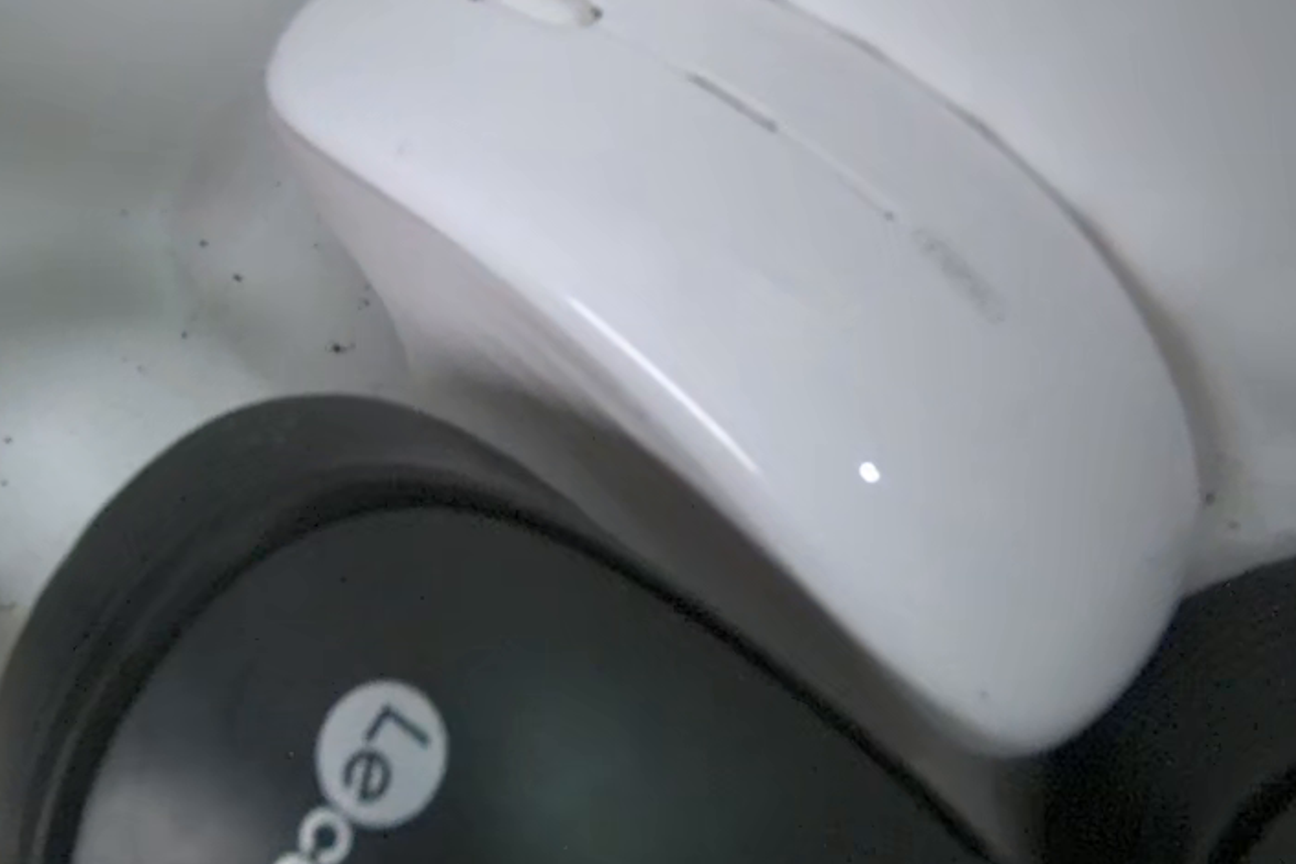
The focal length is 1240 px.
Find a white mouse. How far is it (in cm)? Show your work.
Location: (667, 219)
Edge pixels: (645, 447), (899, 72)
Size in pixels = sqrt((899 - 645)**2 + (447 - 72)**2) = 453 px
Physical size ~ 4.6 cm
Depth = focal length * physical size / size in pixels = 1240 * 4.6 / 453 = 12.6 cm
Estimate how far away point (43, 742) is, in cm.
9.6
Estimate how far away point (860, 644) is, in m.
0.114
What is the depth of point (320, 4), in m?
0.133
